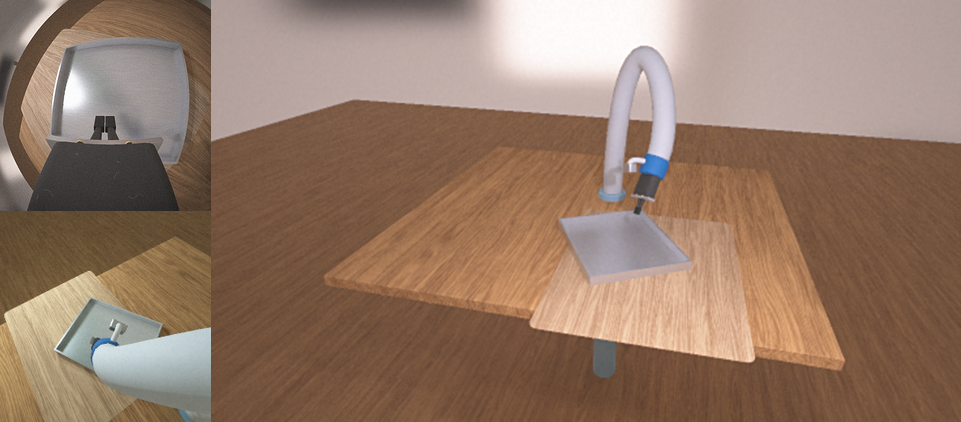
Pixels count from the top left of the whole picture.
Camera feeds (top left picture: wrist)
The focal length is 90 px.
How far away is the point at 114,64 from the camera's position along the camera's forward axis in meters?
0.19

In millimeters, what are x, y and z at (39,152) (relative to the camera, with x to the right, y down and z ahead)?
(-260, 185, 267)

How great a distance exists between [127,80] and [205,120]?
0.21m

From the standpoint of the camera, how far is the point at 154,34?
0.17 metres

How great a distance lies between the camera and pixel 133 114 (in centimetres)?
17.5

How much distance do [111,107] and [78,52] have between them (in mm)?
188

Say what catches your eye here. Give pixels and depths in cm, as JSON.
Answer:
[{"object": "tray", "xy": [124, 91], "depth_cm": 18.3}]

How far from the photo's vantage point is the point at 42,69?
288 mm

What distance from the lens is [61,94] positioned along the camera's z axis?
23.6 cm

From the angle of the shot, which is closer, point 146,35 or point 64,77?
point 146,35

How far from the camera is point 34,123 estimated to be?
0.28 metres

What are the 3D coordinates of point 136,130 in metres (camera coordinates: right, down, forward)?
(0.061, 0.050, 0.170)

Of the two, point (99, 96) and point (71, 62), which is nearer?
point (99, 96)

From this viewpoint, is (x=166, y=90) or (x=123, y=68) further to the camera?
(x=123, y=68)

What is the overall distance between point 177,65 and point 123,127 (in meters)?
0.18

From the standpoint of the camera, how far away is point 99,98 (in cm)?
19.9

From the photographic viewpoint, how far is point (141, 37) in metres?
0.16

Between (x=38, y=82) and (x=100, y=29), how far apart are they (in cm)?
29.8
